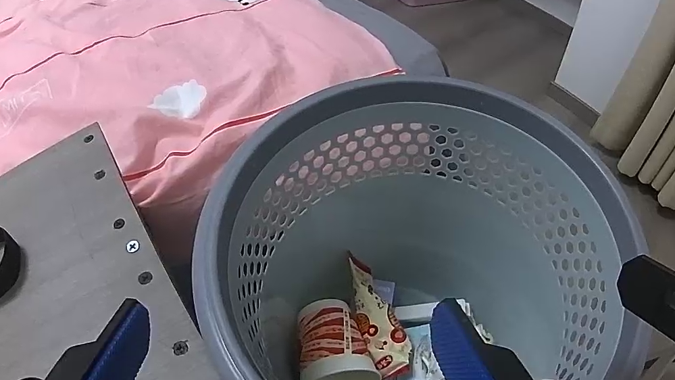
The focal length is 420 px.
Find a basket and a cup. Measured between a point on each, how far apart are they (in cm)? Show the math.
Basket: pixel (465, 194), depth: about 32.6 cm
Cup: pixel (338, 371), depth: about 31.5 cm
Difference in the image plane: about 17.8 cm
Depth difference = 32.6 - 31.5 = 1.1 cm
Total distance = sqrt(difference in the image plane^2 + depth difference^2) = sqrt(17.8^2 + 1.1^2) = 17.8 cm
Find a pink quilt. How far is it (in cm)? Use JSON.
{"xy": [86, 24], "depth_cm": 55.2}
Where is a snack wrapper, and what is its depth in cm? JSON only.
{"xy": [387, 341], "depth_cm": 36.2}
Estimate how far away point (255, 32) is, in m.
0.54
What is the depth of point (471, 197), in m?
0.32
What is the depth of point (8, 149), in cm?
40.7
